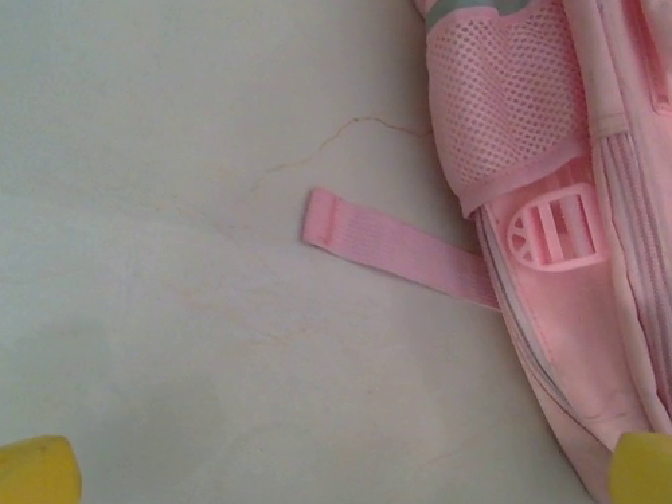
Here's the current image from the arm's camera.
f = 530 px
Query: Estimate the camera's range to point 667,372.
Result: Approx. 20.7 centimetres.
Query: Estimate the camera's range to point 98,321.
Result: Approx. 19.1 centimetres.
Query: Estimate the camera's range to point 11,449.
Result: Approx. 8.4 centimetres.
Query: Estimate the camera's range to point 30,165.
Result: Approx. 18.9 centimetres.
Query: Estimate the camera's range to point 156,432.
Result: Approx. 19.3 centimetres.
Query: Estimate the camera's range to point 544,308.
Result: Approx. 23.3 centimetres.
